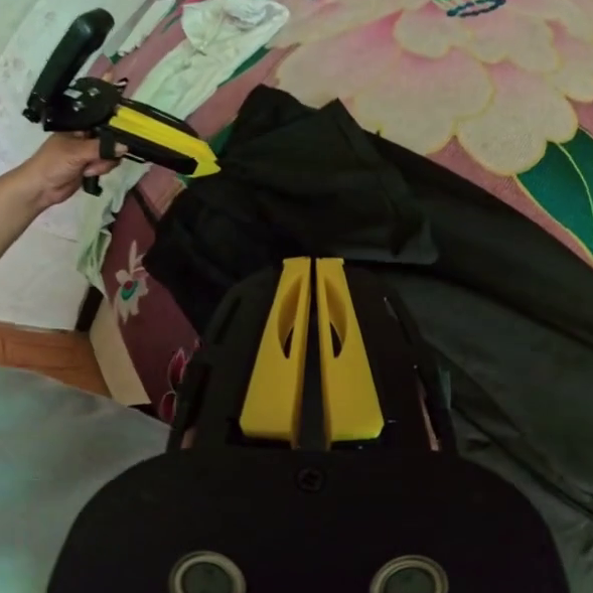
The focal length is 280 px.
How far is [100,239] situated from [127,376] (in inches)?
78.57

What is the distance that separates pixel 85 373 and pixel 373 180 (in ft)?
10.21

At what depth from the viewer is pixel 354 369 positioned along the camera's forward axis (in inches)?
2.97

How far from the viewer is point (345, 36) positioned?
369 millimetres

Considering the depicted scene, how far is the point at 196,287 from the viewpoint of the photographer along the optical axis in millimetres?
398

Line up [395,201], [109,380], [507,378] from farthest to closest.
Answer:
[109,380] → [395,201] → [507,378]

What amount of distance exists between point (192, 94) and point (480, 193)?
649 mm

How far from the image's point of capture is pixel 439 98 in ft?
0.91

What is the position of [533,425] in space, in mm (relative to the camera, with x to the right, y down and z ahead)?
(223, 132, 198)

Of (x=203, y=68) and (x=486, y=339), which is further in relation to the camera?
(x=203, y=68)

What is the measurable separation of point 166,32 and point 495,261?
5.392 ft

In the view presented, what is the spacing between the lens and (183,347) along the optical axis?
1.405 feet

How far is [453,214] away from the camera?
0.26 metres

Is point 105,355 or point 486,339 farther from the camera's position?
point 105,355

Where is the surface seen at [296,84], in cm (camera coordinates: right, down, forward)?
(-0.3, -36.6, 40.1)

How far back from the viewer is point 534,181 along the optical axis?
21.8cm

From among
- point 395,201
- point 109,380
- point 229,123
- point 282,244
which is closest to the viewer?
point 395,201

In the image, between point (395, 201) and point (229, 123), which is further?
point (229, 123)

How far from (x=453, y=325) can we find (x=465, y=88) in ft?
1.01

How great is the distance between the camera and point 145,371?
1.587ft

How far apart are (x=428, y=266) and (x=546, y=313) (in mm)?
132

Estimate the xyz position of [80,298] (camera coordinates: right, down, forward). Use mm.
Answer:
(-2256, 83, 2449)

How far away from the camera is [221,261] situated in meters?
0.39
